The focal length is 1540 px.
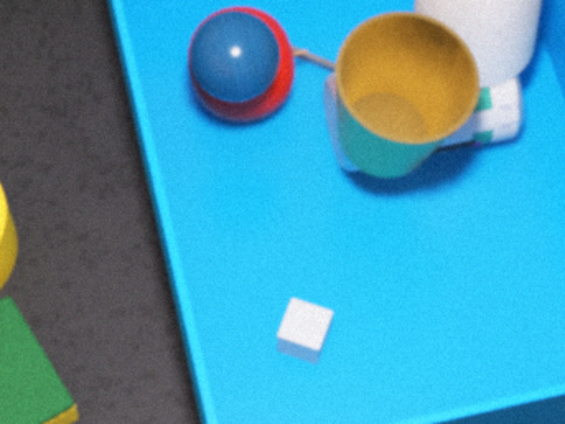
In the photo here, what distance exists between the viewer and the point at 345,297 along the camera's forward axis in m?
1.004

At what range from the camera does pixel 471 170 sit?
1.046 meters

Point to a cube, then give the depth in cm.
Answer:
[303,330], 96.4 cm

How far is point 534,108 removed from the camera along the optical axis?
3.503 feet

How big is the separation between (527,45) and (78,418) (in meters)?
0.371

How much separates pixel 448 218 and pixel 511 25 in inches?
5.81

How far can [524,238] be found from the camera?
1.023 metres

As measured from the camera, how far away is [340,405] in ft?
3.185

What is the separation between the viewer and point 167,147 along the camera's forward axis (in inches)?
41.42

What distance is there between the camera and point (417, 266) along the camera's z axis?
1014 millimetres

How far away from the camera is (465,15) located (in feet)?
3.070

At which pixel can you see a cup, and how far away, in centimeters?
(402, 91), 98.7 centimeters

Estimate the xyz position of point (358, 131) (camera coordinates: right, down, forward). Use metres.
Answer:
(0.045, -0.048, 0.910)

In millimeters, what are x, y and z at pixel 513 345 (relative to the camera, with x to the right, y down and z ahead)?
(149, 86, 989)
